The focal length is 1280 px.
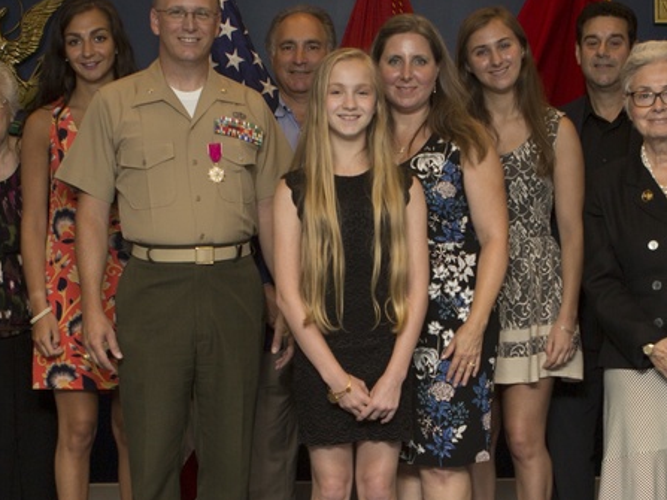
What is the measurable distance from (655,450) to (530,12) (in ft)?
6.76

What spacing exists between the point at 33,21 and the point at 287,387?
1921 millimetres

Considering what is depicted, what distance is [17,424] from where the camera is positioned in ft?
13.8

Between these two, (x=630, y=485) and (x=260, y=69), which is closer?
(x=630, y=485)

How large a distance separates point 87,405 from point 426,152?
1348 mm

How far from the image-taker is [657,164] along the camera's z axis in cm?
349

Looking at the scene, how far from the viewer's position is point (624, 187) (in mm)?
3513

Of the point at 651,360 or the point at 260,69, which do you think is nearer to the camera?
the point at 651,360

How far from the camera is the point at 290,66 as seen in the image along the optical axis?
4.25 m

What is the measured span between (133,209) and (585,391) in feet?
5.18

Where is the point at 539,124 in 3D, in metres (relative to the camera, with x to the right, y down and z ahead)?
(0.62, -0.37, 3.82)

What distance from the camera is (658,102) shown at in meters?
3.38

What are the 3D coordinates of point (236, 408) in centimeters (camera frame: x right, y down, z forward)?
(-28, 45, 368)

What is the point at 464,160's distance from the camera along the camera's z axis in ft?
11.6

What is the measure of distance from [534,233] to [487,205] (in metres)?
0.33

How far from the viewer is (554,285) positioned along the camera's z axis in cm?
383

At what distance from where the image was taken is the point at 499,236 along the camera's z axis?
11.6ft

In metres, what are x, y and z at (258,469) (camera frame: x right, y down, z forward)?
(-0.25, 0.74, 4.33)

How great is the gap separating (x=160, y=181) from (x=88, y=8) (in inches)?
30.7

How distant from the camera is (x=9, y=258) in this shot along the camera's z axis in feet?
13.5
